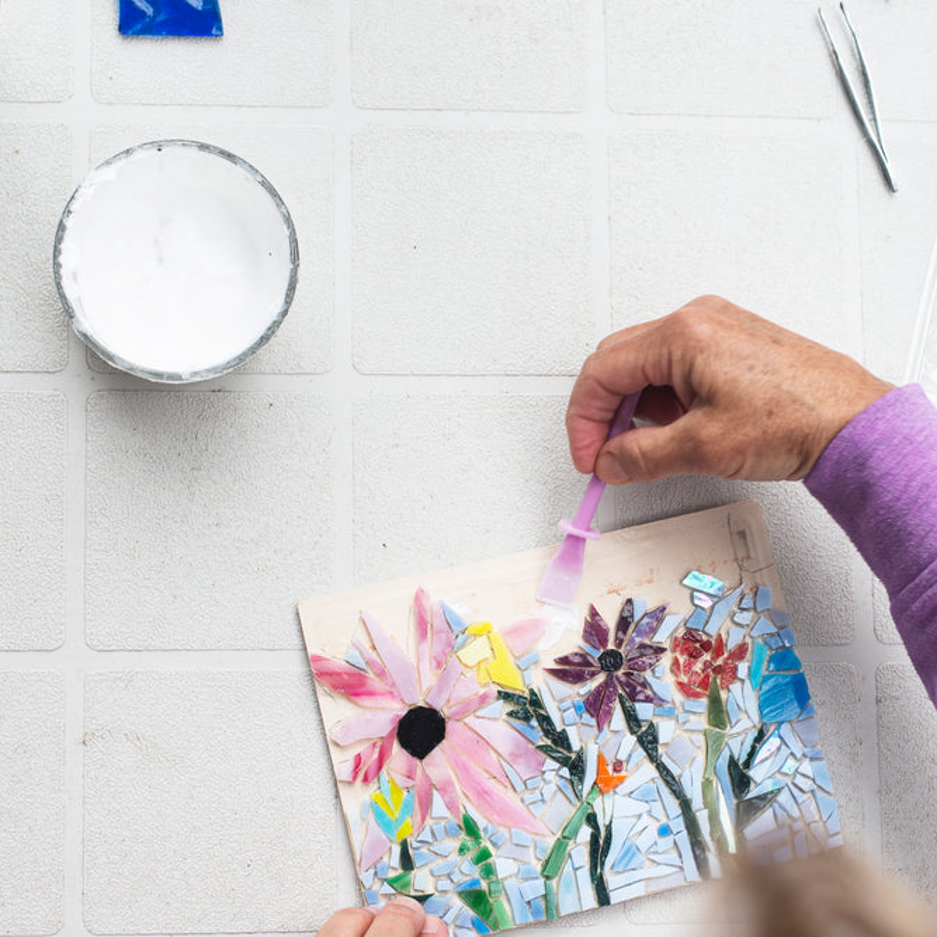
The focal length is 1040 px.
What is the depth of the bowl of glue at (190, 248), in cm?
62.4
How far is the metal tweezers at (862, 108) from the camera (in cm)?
68.4
